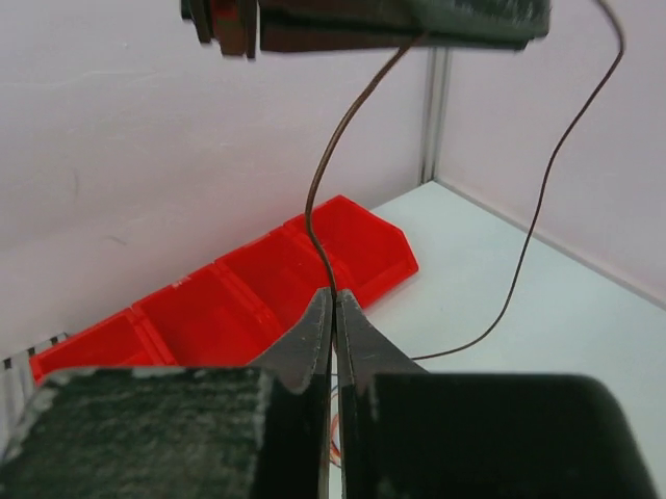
1. how far away is point <125, 67> from the camera in this shot
Tell me briefly.
Roughly 469 millimetres from the viewpoint.
2. How far into the scene is point <219, 290>, counting from the camera? Tell me briefly.
Approximately 565 millimetres.
3. Say whether point <206, 255> is located less than 300 millimetres from the camera that shot this. Reply YES or NO.
NO.
4. Point <547, 85> and point <255, 310>: which of them is farther from the lens? Tell me briefly.
It's point <547, 85>.
5. How far from the camera would you say point <529, 297> is? Tell me briefly.
Around 595 millimetres.
